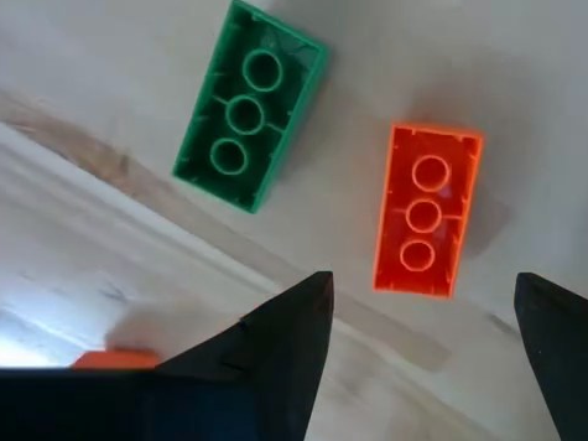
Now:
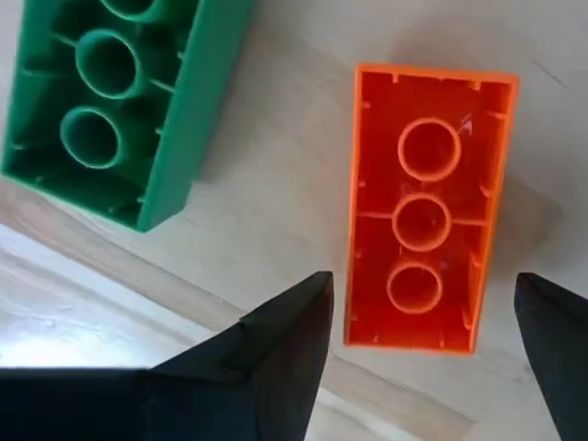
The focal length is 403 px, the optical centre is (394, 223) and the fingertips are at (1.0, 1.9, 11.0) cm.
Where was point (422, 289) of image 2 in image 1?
[422, 256]
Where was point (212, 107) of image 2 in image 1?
[295, 136]
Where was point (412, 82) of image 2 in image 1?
[423, 135]
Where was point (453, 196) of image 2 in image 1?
[443, 200]
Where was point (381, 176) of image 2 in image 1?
[401, 187]
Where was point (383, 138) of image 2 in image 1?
[404, 165]
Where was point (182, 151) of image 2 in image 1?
[279, 165]
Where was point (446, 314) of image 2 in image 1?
[435, 272]
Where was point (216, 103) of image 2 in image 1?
[296, 133]
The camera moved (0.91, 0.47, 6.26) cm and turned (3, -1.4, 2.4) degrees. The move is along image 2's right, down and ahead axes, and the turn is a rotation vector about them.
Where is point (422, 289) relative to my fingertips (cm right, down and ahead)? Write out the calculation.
In image 1: (422, 256)
Lens distortion: small
With the camera's turn undone = (422, 256) rotated by (-3, 1.4, -2.4) degrees = (434, 276)
Shift in y = 276 − 289 = -13 px
Pixels from centre = 276 − 223 = 53 px
Depth = (focal length × move down − pixels from centre × move ahead) ÷ shift = (403 × 0.47 − 53 × 6.26) ÷ (-13) = (189.41 − 331.78) ÷ (-13) = -142.37 ÷ (-13) = 11.0 cm
Right of the camera = (x − centre x) × depth ÷ focal length = (422 − 394) × 11.0 ÷ 403 = 0.8 cm
Down from the camera = (y − centre y) × depth ÷ focal length = (289 − 223) × 11.0 ÷ 403 = 1.8 cm
From the fingertips = (right, down, depth) − fingertips = (0.8, 1.8, 11.0) − (1.0, 1.9, 11.0) = (-0.2, -0.1, 0.0) cm
Between the fingers? yes
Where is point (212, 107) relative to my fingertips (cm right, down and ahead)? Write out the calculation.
In image 1: (295, 136)
Lens distortion: small
With the camera's turn undone = (295, 136) rotated by (-3, 1.4, -2.4) degrees = (303, 162)
Shift in x = 303 − 212 = 91 px
Pixels from centre = 303 − 394 = -91 px
Depth = (focal length × move right − pixels from centre × move ahead) ÷ shift = (403 × 0.91 − (-91) × 6.26) ÷ 91 = (366.73 − (-569.66)) ÷ 91 = 936.39 ÷ 91 = 10.3 cm
Right of the camera = (x − centre x) × depth ÷ focal length = (212 − 394) × 10.3 ÷ 403 = -4.7 cm
Down from the camera = (y − centre y) × depth ÷ focal length = (107 − 223) × 10.3 ÷ 403 = -3.0 cm
From the fingertips = (right, down, depth) − fingertips = (-4.7, -3.0, 10.3) − (1.0, 1.9, 11.0) = (-5.7, -4.9, -0.7) cm
Between the fingers? no
